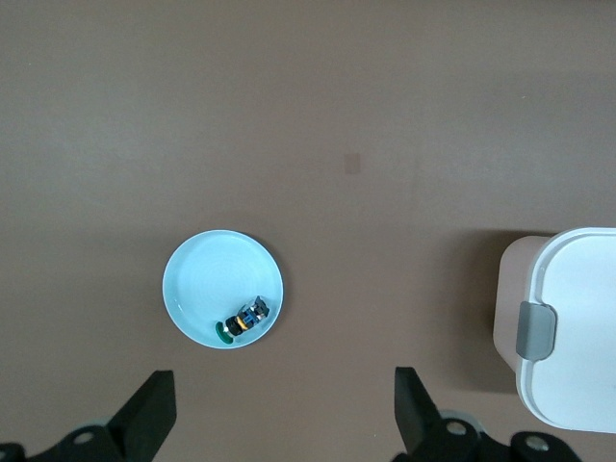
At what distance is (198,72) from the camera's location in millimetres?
545

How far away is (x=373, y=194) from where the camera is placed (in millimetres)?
558

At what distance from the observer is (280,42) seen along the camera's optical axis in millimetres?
537

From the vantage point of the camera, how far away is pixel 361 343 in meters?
0.585

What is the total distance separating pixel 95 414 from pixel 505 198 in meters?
0.740

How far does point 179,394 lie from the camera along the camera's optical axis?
1.987 feet

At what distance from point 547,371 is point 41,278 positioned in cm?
72.6

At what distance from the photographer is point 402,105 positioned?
541 mm

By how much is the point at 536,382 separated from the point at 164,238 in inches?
21.09

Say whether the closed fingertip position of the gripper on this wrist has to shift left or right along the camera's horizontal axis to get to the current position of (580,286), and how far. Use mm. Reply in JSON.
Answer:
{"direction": "right", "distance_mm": 309}

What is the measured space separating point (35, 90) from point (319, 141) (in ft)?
1.426

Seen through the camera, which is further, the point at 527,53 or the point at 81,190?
the point at 81,190

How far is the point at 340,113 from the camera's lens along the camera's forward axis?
0.545 metres

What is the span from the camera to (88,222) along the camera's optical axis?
0.578 meters

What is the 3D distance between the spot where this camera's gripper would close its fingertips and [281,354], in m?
0.448

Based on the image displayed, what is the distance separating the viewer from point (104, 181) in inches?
22.41

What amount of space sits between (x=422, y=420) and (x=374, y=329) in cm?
48.1

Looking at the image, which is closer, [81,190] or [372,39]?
[372,39]

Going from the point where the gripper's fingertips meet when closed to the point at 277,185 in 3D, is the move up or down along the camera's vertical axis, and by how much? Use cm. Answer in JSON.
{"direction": "up", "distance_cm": 13.7}

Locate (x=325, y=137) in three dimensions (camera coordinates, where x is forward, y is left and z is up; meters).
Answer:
(0.550, -0.022, 0.144)

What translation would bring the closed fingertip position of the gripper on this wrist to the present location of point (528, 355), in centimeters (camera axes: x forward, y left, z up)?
(25.6, -25.8, -7.5)

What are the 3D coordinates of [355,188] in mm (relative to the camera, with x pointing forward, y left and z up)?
(557, -67, 70)

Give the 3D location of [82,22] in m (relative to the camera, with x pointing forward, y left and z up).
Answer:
(0.543, 0.336, 0.312)

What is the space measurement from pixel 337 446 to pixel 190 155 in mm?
519
